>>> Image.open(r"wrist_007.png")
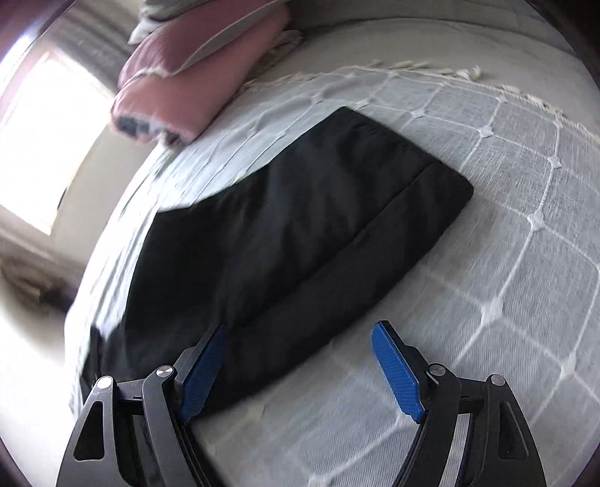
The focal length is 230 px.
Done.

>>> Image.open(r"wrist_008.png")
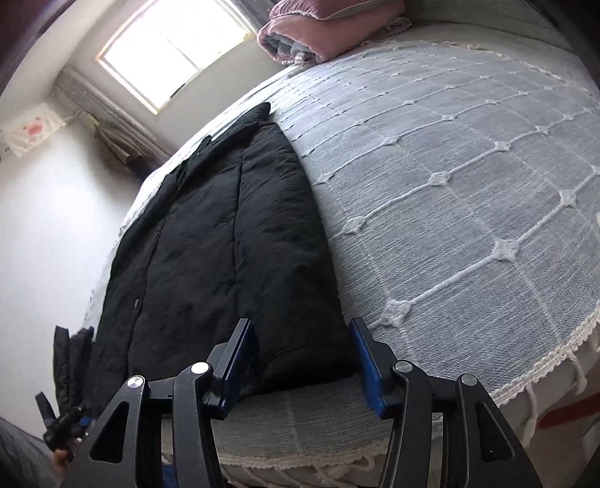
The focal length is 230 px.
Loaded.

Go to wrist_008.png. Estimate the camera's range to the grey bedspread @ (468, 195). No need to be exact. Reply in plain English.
The grey bedspread @ (468, 195) sits about 12 centimeters away.

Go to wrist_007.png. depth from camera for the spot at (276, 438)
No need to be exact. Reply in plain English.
10 centimeters or so.

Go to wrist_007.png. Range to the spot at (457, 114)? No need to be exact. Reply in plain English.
Its depth is about 12 centimeters.

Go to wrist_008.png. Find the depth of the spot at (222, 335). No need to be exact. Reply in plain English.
The camera is 15 centimeters from the spot at (222, 335).

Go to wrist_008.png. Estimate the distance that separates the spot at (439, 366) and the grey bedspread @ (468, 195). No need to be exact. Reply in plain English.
Around 11 centimeters, point to point.

